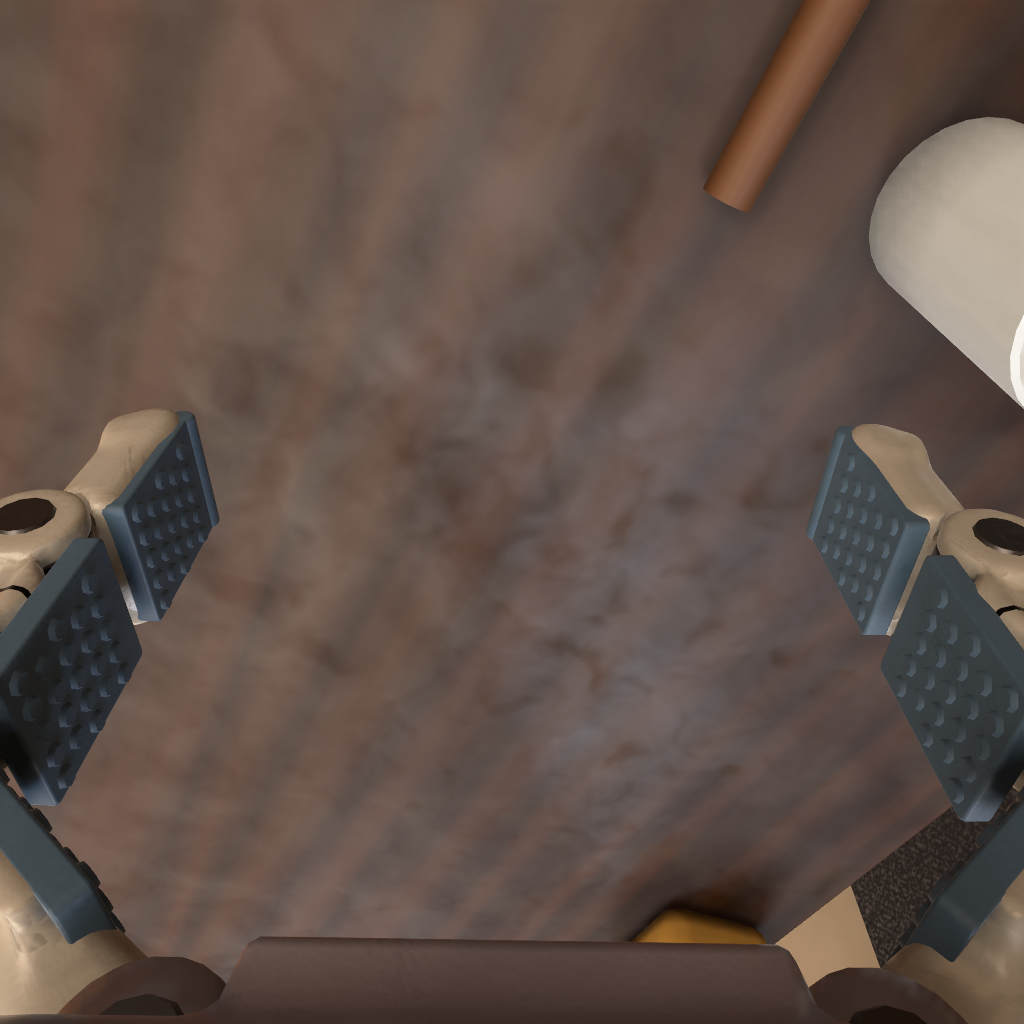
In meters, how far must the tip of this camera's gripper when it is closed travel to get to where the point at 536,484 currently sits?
0.174

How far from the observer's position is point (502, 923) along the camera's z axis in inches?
20.13

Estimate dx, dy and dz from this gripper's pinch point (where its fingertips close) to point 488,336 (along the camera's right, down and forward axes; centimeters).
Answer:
(-0.9, -5.4, 13.7)

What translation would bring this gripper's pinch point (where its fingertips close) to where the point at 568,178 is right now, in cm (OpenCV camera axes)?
(1.7, -9.6, 10.7)

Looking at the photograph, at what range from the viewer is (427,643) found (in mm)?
364

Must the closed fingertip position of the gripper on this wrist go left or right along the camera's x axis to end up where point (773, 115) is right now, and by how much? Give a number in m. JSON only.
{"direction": "right", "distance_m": 0.072}

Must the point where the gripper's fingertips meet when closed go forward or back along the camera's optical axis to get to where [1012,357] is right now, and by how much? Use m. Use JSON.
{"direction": "forward", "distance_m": 0.044}

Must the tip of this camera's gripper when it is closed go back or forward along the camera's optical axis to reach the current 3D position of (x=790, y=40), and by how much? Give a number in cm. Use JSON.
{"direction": "forward", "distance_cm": 7.5}

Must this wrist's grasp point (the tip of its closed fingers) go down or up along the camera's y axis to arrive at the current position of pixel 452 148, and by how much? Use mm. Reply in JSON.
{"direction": "up", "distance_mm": 103}

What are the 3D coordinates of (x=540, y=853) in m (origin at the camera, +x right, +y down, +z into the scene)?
(0.017, 0.199, 0.465)

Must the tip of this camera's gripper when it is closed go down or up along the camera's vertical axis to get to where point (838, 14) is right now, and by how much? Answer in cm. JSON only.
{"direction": "up", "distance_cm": 12.2}

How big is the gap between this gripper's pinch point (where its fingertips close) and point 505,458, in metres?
0.167

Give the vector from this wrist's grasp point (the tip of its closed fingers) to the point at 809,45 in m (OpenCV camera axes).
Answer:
(0.079, -0.117, 0.073)

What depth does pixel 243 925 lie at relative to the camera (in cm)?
51.3

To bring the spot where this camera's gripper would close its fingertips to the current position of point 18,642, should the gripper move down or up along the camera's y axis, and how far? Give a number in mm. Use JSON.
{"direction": "down", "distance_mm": 22}

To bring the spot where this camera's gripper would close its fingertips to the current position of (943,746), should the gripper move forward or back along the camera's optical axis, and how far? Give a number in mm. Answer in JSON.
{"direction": "back", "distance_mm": 39}

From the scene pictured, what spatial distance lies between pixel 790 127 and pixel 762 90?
0.042ft

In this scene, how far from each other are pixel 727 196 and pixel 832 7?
51 millimetres

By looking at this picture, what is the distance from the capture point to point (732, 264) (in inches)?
10.33
